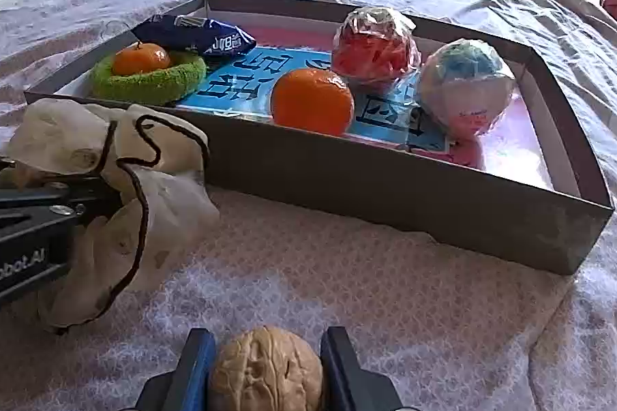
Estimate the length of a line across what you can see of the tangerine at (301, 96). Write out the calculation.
Actual span ~ 4.0 cm
Endpoints: (272, 91), (353, 107)
Span in pixels = sqrt((353 - 272)**2 + (107 - 91)**2) = 83 px
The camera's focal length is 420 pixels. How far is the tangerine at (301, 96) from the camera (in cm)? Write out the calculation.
Distance = focal length * actual span / span in pixels = 420 * 4.0 / 83 = 20.2 cm
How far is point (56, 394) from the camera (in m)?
0.118
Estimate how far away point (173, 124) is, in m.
0.144
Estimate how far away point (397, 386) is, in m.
0.119
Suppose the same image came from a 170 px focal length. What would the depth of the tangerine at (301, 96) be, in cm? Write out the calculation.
Distance = focal length * actual span / span in pixels = 170 * 4.0 / 83 = 8.2 cm
